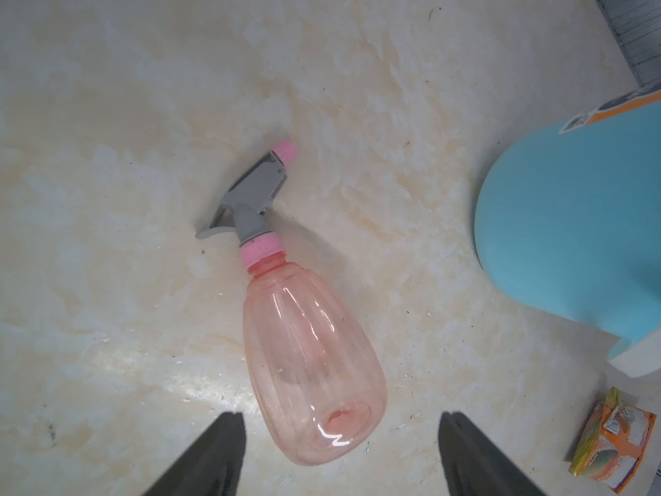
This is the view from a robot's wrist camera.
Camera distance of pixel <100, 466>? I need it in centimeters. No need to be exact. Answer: 19 cm
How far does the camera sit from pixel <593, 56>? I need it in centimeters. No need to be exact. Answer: 34 cm
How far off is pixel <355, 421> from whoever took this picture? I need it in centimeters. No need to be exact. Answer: 17 cm
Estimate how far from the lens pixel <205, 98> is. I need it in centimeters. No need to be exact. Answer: 20 cm
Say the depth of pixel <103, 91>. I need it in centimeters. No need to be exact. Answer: 18 cm
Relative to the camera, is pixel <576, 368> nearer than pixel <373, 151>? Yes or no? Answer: no
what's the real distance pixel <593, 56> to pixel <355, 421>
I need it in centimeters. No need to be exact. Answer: 47 cm
